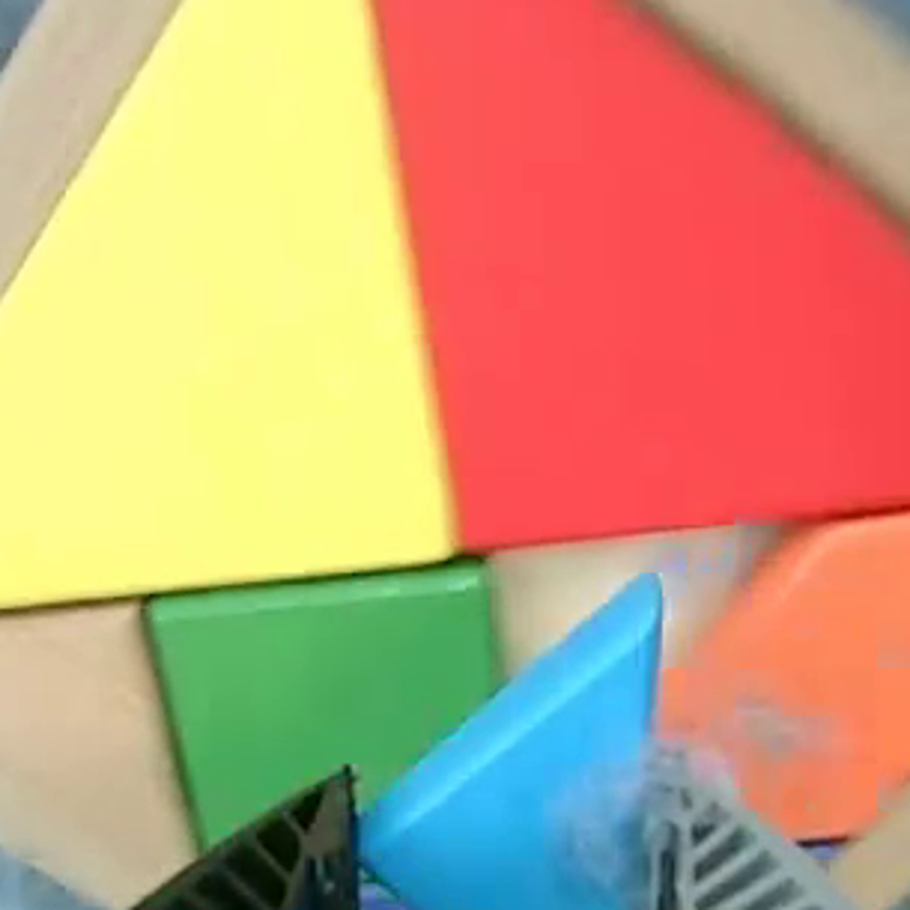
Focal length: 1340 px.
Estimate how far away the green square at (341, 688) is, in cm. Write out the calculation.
Real size ≈ 3.5 cm
Edge pixels: (170, 723), (495, 658)
Size in the image = √((495 - 170)² + (723 - 658)²) = 331 px
Distance from the camera = focal length · real size / size in the image = 1340 · 3.5 / 331 = 14.2 cm
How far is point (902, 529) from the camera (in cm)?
12.8
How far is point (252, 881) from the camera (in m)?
0.114
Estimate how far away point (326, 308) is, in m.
0.124
